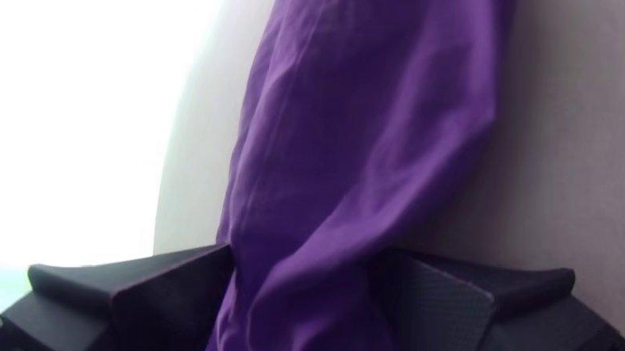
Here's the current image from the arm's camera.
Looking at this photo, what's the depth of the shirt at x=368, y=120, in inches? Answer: It's 3.4 in away.
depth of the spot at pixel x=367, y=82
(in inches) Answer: 3.5 in from the camera.
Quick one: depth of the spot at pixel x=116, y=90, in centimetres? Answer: About 39.9 cm.
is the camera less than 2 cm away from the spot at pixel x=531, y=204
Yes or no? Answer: No.
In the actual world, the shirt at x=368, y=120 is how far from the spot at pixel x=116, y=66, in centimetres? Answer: My estimate is 53.1 cm.
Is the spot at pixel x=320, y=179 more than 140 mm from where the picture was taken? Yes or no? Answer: No.
